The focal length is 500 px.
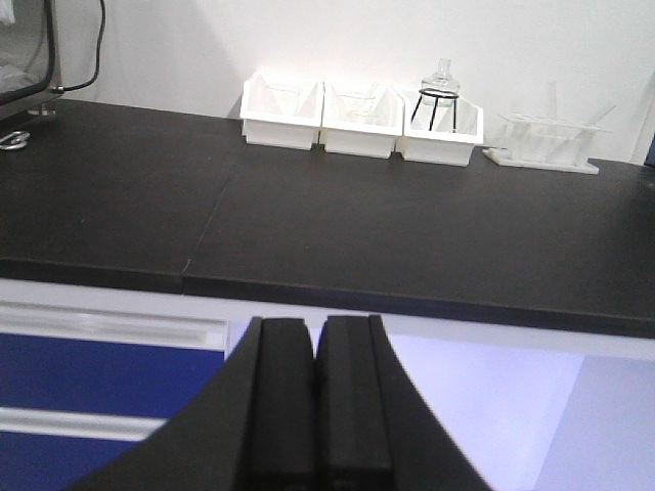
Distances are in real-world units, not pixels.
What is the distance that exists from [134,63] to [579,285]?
99.3 centimetres

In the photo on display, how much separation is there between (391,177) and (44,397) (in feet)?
1.998

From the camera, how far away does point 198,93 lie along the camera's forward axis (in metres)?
1.170

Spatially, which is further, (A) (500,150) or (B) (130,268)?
(A) (500,150)

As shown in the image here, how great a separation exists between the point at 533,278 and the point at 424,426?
1.845 ft

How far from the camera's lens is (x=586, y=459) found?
38.71 inches

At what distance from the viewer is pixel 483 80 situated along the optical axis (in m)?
1.166

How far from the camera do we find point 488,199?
837mm

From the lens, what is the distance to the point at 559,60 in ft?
3.771

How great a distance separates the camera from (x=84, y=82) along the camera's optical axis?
114.4 centimetres

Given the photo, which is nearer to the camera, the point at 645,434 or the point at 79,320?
the point at 79,320

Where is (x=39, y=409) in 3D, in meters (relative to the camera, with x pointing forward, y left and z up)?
(0.610, 0.327, -0.219)

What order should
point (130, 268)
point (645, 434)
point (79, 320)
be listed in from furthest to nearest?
point (645, 434) > point (79, 320) > point (130, 268)

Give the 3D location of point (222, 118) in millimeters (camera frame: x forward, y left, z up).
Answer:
(1173, 213, 247)

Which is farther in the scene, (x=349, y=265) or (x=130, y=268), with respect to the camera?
(x=349, y=265)

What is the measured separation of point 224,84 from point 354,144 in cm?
36.4

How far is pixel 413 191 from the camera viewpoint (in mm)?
834

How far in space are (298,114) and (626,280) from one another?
668 millimetres

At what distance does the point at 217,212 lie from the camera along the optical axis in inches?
26.03

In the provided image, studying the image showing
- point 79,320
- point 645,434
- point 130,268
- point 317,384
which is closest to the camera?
point 317,384

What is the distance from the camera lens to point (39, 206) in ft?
2.038

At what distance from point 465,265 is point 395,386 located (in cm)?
53.3

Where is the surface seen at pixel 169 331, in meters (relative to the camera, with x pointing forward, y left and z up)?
(0.567, 0.161, -0.118)
